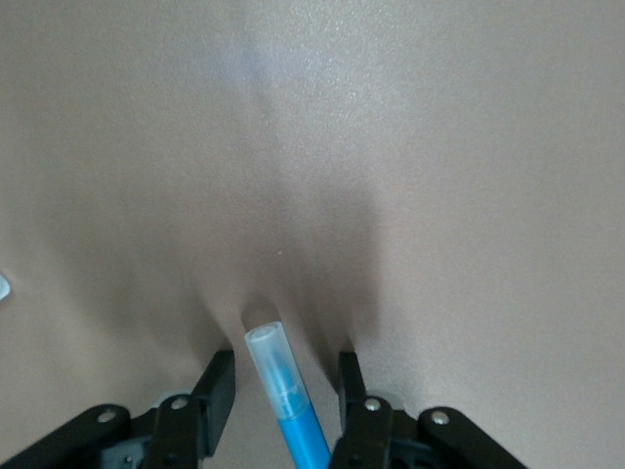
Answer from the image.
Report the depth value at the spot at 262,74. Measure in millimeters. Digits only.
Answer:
141
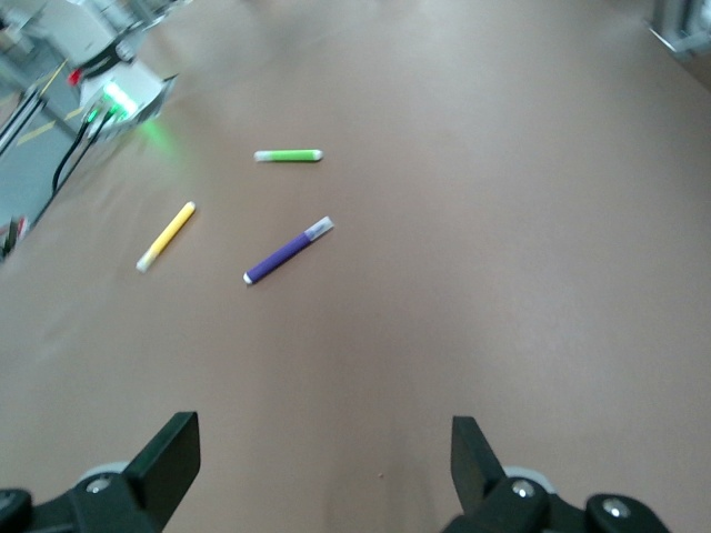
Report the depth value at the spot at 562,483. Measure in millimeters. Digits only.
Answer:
303
